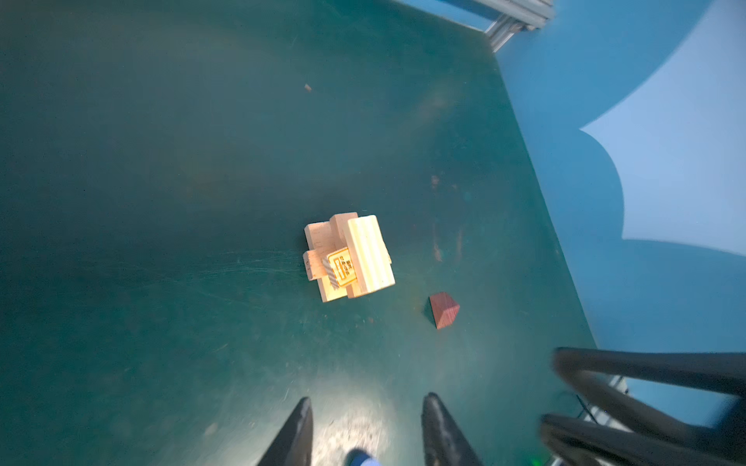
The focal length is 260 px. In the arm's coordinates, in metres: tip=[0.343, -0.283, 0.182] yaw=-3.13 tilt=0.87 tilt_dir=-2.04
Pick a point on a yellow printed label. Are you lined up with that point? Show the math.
Yellow printed label: at (341, 268)
Going straight down, the gripper lands at: (275, 369)
Gap right in the image ≈ 0.036 m
Gap up in the image ≈ 0.076 m
Image right, in the arm's axes = (cos(yaw), sin(yaw)) = (cos(-3.13), sin(-3.13)) = (-1.000, -0.012)
Image up, in the arm's axes = (-sin(yaw), cos(yaw)) = (0.012, -1.000)
Move = gap right × image right + gap up × image up = 0.036 × (-1.000, -0.012) + 0.076 × (0.012, -1.000) = (-0.035, -0.076) m
Target = tip + move = (0.343, -0.283) + (-0.035, -0.076) = (0.308, -0.359) m
Length of the move = √((-0.035)² + (-0.076)²) = 0.084 m
Lined up (within 0.02 m)? 0.084 ≥ 0.02, so no
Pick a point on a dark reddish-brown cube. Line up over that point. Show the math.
Dark reddish-brown cube: at (444, 310)
Going straight down, the gripper lands at: (275, 369)
Gap right in the image ≈ 0.191 m
Gap up in the image ≈ 0.054 m
Image right, in the arm's axes = (cos(yaw), sin(yaw)) = (cos(-3.13), sin(-3.13)) = (-1.000, -0.012)
Image up, in the arm's axes = (-sin(yaw), cos(yaw)) = (0.012, -1.000)
Move = gap right × image right + gap up × image up = 0.191 × (-1.000, -0.012) + 0.054 × (0.012, -1.000) = (-0.190, -0.056) m
Target = tip + move = (0.343, -0.283) + (-0.190, -0.056) = (0.153, -0.339) m
Length of the move = √((-0.190)² + (-0.056)²) = 0.198 m
Lined up before the move (within 0.02 m)? 0.198 ≥ 0.02, so no
